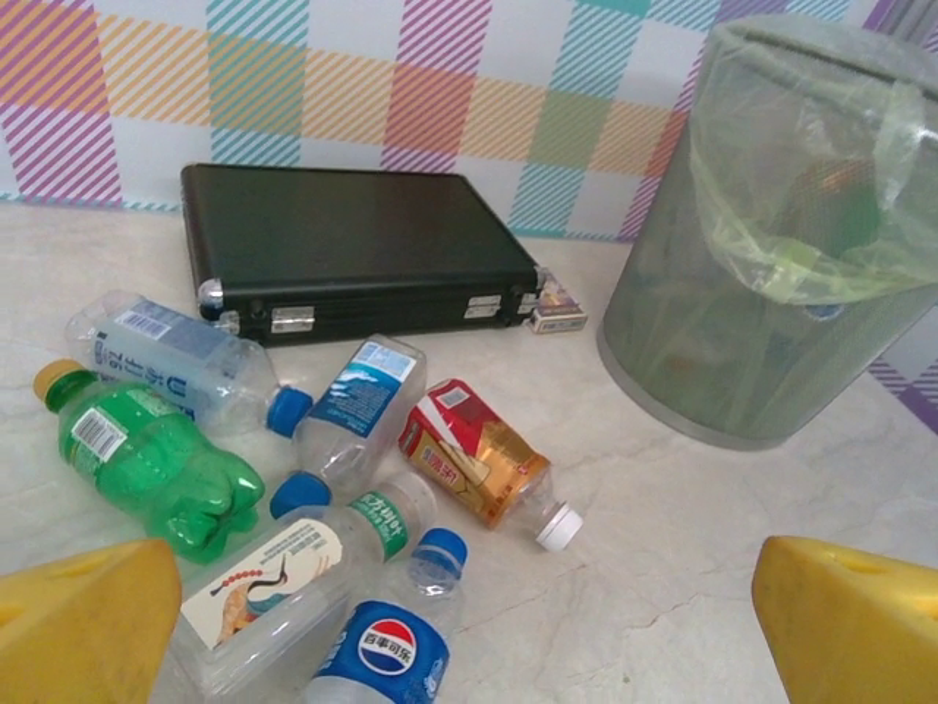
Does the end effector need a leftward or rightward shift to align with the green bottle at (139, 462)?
Left.

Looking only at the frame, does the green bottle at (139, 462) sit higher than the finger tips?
Yes.

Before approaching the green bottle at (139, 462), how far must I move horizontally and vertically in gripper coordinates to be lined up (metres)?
Left by 0.171 m / down by 0.113 m.

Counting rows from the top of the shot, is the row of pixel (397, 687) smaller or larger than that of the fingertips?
Larger.

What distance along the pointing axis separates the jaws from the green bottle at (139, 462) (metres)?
About 0.181 m.

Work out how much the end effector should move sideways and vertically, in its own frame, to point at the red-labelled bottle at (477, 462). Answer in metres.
Right by 0.010 m / down by 0.150 m.

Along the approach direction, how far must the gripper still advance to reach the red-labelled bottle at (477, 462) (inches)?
About 9.1 in.

